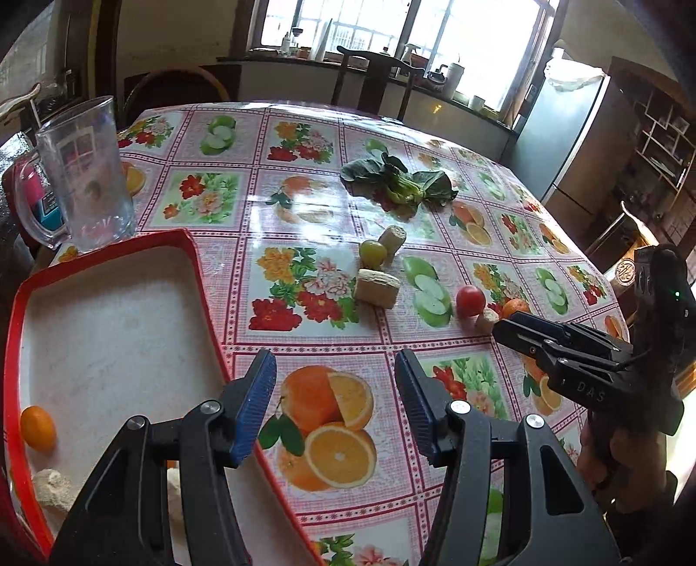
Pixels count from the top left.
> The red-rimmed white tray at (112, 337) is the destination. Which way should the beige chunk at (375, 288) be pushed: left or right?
left
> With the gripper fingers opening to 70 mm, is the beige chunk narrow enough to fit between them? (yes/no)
yes
